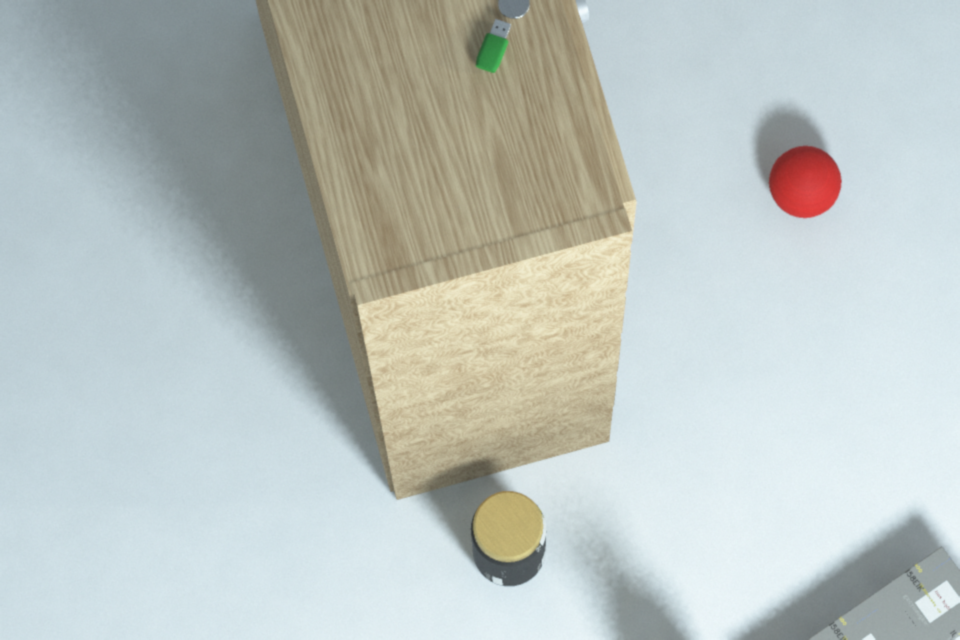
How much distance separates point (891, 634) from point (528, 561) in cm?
32.3

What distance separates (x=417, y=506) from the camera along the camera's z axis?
282.4 centimetres

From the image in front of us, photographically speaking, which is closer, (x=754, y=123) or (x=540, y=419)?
(x=540, y=419)

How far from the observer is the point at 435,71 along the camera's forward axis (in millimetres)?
2233

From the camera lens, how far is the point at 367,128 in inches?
87.49

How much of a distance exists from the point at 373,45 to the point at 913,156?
0.822 m

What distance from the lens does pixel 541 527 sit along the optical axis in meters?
2.692

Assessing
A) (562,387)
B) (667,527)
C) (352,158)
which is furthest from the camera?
(667,527)

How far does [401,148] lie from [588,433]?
0.624 m

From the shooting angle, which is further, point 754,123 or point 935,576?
point 754,123

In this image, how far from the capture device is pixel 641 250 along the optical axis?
2.884 meters

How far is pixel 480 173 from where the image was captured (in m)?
2.212

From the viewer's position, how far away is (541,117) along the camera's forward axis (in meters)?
2.222

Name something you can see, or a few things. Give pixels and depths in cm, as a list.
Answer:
- USB stick [493,47]: 222.9 cm

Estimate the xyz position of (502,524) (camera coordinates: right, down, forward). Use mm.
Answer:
(19, 177, 2693)

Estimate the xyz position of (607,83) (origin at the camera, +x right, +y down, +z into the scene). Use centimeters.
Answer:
(12.0, -22.2, 292.8)

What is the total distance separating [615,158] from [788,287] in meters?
0.671

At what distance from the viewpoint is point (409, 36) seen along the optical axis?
7.350 ft
